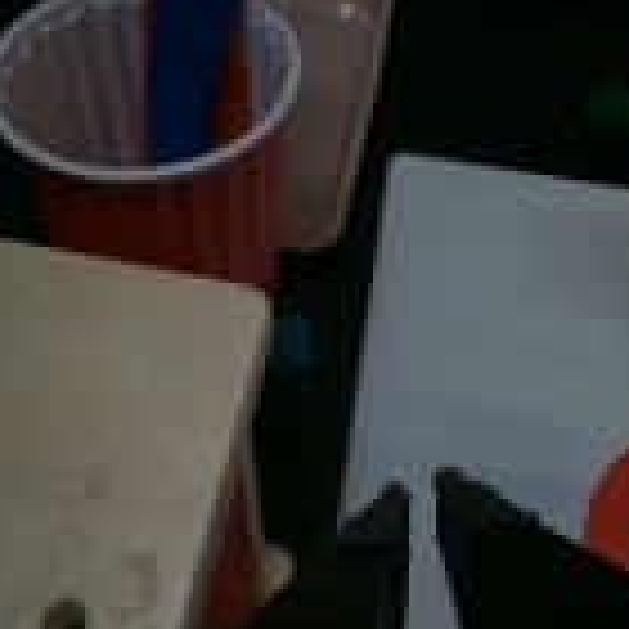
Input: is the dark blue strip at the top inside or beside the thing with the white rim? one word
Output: inside
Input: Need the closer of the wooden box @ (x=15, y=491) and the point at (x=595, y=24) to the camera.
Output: Looks like the wooden box @ (x=15, y=491).
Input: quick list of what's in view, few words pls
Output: red cup, wooden box, beige tray, white board, orange-red round thing, gripper jaws
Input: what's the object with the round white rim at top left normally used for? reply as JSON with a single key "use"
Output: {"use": "holding drinks"}
